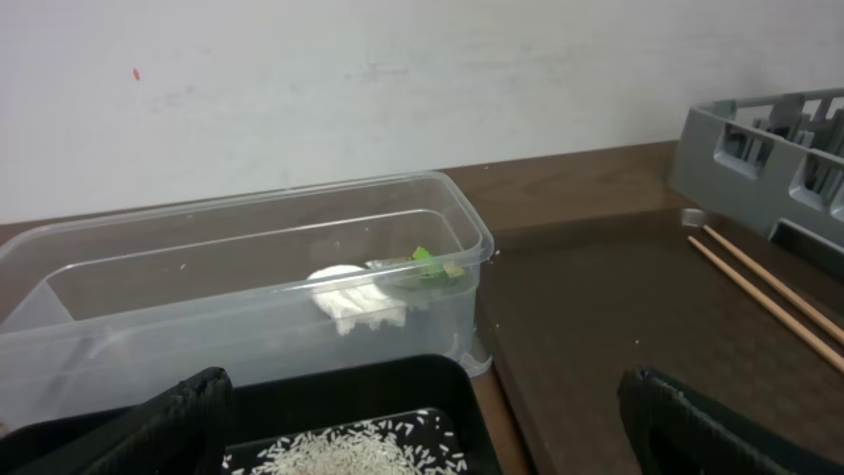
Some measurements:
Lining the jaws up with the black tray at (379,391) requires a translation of 1.1 inches to the left and 5.2 inches down.
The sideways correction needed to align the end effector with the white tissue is 1.5 inches to the left.
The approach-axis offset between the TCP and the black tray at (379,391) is 5.0 inches.
